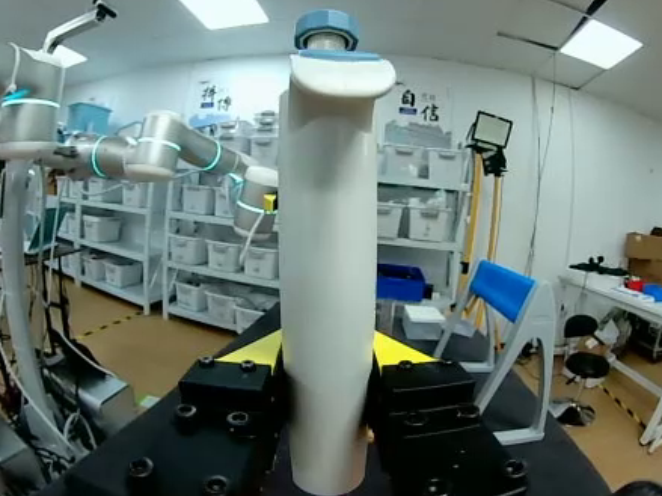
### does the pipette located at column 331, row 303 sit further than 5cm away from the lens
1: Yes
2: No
1

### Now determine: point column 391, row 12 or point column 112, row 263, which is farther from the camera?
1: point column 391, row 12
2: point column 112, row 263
2

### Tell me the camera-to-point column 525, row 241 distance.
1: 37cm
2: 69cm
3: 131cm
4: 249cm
4

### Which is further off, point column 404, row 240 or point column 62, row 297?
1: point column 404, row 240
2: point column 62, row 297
1

